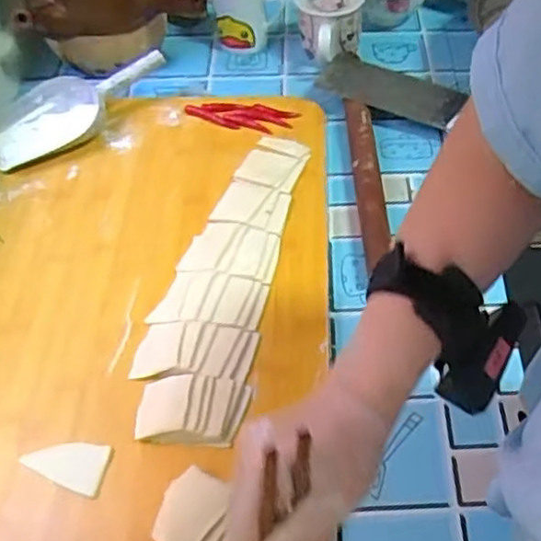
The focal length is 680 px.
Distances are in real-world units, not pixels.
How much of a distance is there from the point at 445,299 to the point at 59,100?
617 millimetres

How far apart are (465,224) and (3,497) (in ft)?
1.404

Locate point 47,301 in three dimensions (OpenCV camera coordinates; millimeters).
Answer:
(-209, 30, 685)

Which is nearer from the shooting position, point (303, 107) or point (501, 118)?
point (501, 118)

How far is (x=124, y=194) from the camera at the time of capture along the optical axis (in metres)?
0.789

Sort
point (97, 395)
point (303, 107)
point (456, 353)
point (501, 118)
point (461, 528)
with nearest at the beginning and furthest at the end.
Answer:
point (501, 118), point (456, 353), point (461, 528), point (97, 395), point (303, 107)

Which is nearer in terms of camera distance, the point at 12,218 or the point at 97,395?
the point at 97,395

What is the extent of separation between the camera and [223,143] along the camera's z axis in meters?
0.819

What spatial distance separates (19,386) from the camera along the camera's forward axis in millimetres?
625

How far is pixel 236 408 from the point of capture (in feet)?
1.935

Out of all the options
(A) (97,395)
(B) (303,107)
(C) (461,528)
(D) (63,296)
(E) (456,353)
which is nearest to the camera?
(E) (456,353)

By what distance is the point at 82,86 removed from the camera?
84.3 centimetres

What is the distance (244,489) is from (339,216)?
1.460 ft

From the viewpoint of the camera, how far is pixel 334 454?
13.62 inches

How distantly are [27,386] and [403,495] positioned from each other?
0.337 m

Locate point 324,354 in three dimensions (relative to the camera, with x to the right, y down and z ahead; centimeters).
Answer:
(5.1, 7.8, 62.8)

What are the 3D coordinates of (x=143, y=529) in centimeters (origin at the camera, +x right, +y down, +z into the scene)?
(-9.5, 19.8, 53.8)

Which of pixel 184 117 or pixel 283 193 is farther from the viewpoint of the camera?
pixel 184 117

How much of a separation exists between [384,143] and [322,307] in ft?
0.814

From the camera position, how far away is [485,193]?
0.365 metres

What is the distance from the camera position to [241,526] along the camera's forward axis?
1.112 ft

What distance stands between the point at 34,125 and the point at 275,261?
1.173 feet

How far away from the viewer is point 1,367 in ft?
2.080
